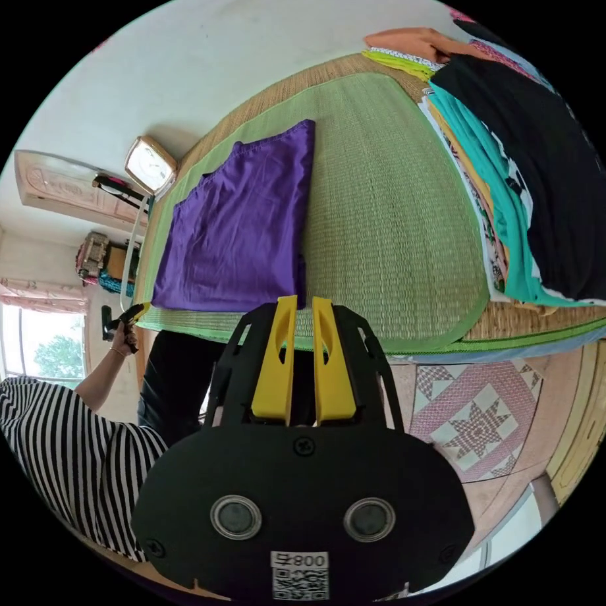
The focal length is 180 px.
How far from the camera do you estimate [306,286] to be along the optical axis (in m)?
0.239

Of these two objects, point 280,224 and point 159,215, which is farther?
point 159,215

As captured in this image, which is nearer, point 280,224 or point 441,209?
point 441,209

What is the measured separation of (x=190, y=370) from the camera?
45.3 centimetres

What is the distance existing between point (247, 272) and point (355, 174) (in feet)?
0.751

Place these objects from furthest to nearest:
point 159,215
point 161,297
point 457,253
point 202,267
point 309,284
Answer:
point 159,215, point 161,297, point 202,267, point 309,284, point 457,253

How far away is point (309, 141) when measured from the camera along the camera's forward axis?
26.5 centimetres

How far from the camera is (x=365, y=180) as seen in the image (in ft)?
0.724

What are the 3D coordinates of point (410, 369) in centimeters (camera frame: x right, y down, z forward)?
(41.0, 25.3, 61.0)

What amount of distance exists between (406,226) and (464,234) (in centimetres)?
7.1

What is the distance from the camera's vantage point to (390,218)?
0.198 metres

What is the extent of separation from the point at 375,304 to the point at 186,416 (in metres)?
0.530

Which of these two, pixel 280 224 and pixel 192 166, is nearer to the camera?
pixel 280 224

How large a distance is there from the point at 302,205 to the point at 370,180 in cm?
10.5

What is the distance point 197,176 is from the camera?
0.535 meters

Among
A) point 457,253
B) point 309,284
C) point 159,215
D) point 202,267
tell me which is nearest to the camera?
point 457,253

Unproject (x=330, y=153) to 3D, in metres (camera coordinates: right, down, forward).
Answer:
(0.046, -0.255, 0.253)

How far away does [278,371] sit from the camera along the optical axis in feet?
0.238

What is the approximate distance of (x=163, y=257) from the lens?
53.8cm

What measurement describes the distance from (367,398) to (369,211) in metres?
0.225

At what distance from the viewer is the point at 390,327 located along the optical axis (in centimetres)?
18.5

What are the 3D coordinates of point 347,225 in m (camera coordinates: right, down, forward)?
(0.058, -0.102, 0.226)

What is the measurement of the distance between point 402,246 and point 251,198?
288 millimetres
